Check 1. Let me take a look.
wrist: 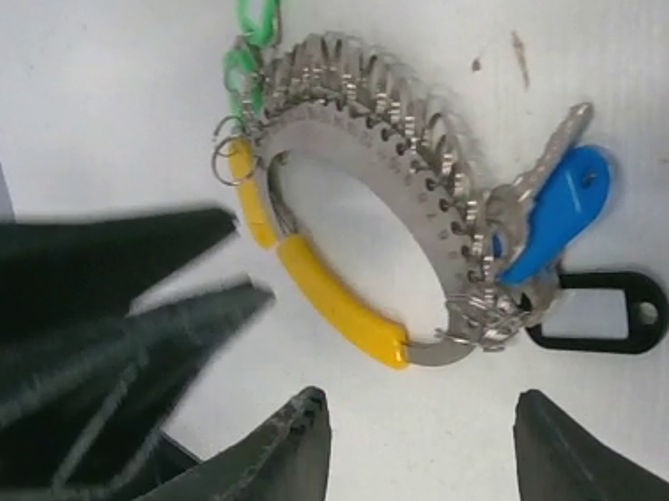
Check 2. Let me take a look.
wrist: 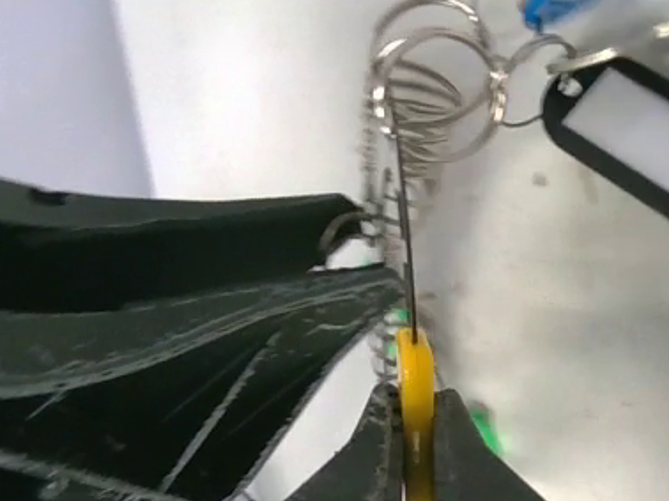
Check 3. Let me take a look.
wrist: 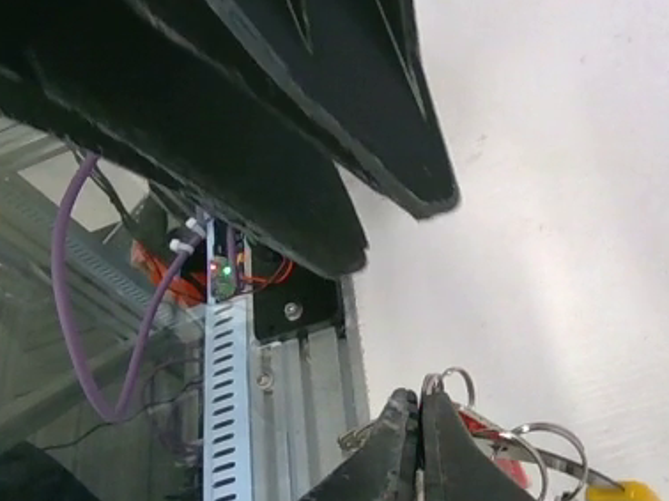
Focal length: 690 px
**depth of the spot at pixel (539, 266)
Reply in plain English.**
Judging by eye, the spot at pixel (539, 266) is 46.1 centimetres from the camera.

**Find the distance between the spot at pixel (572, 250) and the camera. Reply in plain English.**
The spot at pixel (572, 250) is at a depth of 45.7 centimetres.

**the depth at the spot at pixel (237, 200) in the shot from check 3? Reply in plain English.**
Seen from the camera, the spot at pixel (237, 200) in the shot from check 3 lies at a depth of 14.5 centimetres.

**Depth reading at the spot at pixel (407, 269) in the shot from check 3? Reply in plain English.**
Along the camera's viewing axis, the spot at pixel (407, 269) in the shot from check 3 is 50.5 centimetres out.

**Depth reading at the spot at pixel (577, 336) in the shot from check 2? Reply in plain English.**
Judging by eye, the spot at pixel (577, 336) in the shot from check 2 is 16.5 centimetres from the camera.

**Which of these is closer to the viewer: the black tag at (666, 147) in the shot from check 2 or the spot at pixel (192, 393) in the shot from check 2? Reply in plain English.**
Checking the black tag at (666, 147) in the shot from check 2 against the spot at pixel (192, 393) in the shot from check 2, the one with less depth is the black tag at (666, 147) in the shot from check 2.

